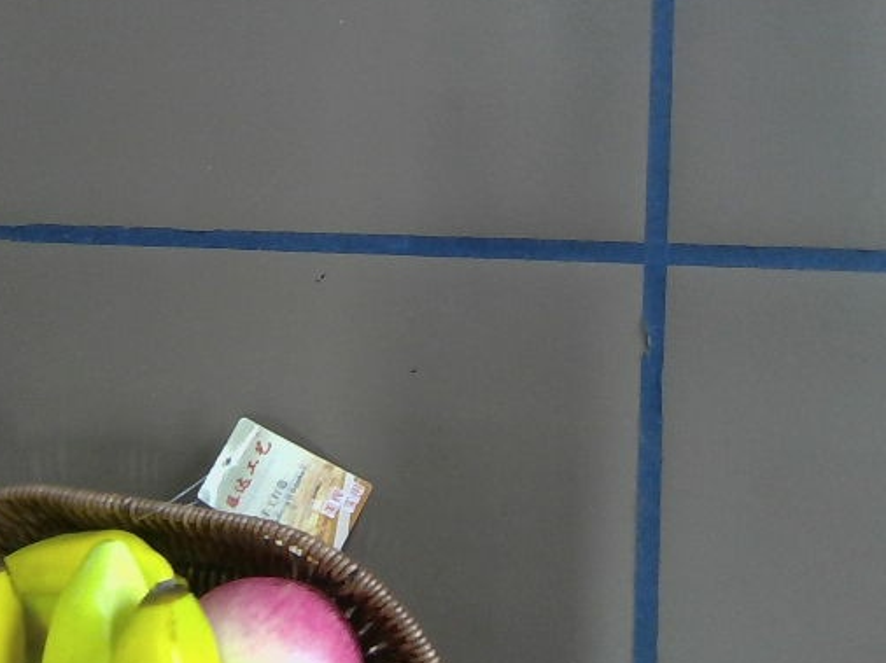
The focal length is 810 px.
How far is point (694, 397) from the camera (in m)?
0.359
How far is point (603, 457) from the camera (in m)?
0.363
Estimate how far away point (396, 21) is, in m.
0.409
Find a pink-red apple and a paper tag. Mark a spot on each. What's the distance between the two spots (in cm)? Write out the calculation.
Pink-red apple: at (279, 632), depth ≈ 30.9 cm
Paper tag: at (282, 483), depth ≈ 37.6 cm
Gap in the image plane ≈ 4.0 cm
Depth gap = 37.6 - 30.9 = 6.7 cm
Straight-line distance = √(gap in the image plane² + depth gap²) = √(4.0² + 6.7²) = 7.8 cm
